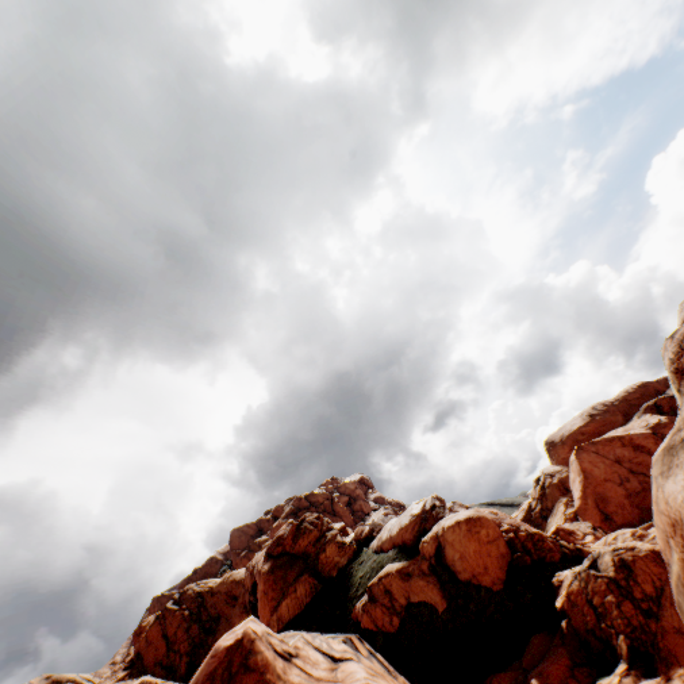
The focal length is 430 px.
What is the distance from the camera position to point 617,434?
57.7 m

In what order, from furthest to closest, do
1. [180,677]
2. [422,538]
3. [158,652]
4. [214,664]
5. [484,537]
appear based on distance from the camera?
[158,652] → [180,677] → [422,538] → [484,537] → [214,664]

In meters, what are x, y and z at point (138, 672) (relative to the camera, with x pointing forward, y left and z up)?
(52.01, 25.75, -42.05)

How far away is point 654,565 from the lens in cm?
2160

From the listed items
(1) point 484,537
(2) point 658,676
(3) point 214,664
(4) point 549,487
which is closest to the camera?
(3) point 214,664

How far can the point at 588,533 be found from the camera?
140ft

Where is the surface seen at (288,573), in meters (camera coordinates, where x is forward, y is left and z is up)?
(45.59, 5.83, -25.52)

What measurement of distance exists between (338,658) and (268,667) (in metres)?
3.91

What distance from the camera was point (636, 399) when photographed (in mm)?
68072

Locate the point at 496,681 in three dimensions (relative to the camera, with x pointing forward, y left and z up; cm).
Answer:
(2257, -852, -1879)

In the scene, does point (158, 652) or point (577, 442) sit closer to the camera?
point (158, 652)

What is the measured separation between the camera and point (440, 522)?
110 ft

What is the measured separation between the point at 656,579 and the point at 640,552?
155 cm

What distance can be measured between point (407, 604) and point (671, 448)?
89.4ft

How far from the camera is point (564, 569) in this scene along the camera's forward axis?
26.9 meters

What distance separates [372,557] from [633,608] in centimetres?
2308

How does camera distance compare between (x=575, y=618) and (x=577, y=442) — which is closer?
(x=575, y=618)

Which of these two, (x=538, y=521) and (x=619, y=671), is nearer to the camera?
(x=619, y=671)

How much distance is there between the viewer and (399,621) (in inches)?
1203

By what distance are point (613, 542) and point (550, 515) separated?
37.5 meters

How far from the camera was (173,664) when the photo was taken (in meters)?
51.5

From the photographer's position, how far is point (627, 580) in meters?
21.6

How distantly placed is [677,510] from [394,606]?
92.1 feet
